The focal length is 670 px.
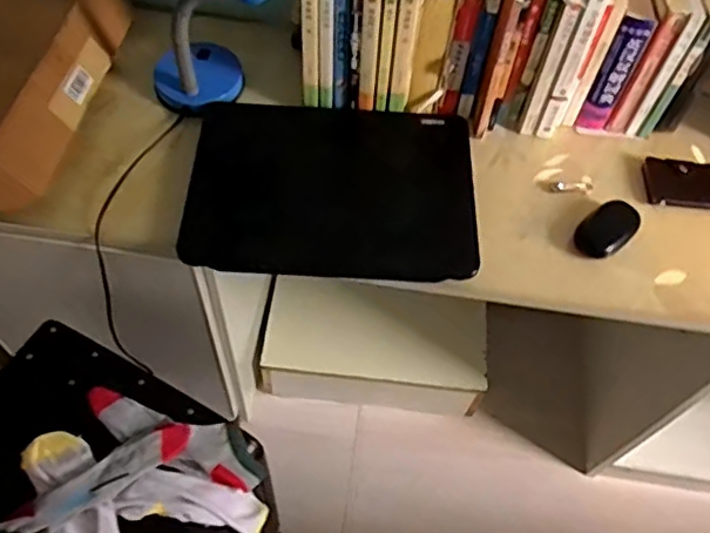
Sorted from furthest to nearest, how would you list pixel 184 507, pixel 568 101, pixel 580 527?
pixel 580 527 → pixel 568 101 → pixel 184 507

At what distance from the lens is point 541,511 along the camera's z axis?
4.374 feet

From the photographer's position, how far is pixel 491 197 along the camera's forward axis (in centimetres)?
87.6

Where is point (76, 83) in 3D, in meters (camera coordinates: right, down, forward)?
(-0.368, -0.241, 0.871)

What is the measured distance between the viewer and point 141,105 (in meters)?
0.915

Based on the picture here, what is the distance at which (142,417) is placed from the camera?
2.664 feet

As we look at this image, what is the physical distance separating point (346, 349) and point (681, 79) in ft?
2.582

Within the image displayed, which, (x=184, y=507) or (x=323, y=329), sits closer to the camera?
(x=184, y=507)

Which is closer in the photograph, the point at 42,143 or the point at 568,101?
the point at 42,143

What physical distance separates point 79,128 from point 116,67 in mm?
120

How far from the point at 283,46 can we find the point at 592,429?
0.949 metres

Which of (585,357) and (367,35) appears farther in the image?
(585,357)

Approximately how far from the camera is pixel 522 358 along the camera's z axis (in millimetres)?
1407

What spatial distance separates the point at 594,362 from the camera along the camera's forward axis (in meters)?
1.366

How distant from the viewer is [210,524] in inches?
30.38

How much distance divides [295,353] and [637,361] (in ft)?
2.192

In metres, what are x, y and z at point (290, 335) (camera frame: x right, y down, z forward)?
(-0.129, 0.135, 1.348)

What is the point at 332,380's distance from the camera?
138.0cm

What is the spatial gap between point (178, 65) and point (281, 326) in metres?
0.616

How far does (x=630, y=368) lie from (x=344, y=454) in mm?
588

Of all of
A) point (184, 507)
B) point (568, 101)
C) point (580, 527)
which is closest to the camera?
point (184, 507)

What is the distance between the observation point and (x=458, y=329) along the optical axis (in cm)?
135.0

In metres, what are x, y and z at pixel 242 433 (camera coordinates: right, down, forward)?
(-0.137, 0.201, 0.829)
